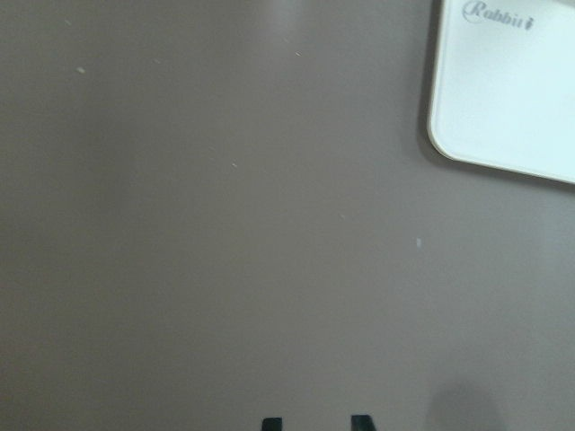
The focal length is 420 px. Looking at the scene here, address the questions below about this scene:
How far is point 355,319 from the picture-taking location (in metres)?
0.38

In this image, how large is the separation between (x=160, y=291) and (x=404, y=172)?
250 millimetres

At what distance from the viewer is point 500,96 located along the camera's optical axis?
0.44 meters

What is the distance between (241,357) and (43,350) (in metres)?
0.15

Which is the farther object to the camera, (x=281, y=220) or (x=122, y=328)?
(x=281, y=220)

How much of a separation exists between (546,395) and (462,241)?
17.9 centimetres

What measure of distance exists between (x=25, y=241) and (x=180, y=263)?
0.394 ft

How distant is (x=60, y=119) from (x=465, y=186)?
377mm

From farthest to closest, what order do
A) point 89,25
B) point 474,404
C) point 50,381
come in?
point 474,404 → point 89,25 → point 50,381

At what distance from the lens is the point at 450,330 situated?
1.318 ft

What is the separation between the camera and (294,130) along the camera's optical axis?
387 millimetres

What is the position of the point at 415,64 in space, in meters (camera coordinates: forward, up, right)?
(0.421, 0.155, 0.128)

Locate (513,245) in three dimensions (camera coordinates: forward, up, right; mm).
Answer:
(425, -28, 230)

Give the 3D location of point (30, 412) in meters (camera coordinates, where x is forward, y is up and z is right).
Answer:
(0.319, -0.150, -0.197)

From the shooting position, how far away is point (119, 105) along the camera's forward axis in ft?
1.17

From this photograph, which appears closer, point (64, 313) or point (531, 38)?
point (64, 313)

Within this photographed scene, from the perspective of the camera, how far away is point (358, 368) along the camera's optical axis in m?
0.38

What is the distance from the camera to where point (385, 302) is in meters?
0.39

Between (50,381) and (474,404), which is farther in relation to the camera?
(474,404)

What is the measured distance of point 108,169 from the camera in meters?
0.35

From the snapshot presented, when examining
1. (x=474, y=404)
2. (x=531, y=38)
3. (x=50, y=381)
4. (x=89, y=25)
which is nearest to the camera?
(x=50, y=381)

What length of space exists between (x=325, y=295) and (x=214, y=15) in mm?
275

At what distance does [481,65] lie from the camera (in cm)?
43.5
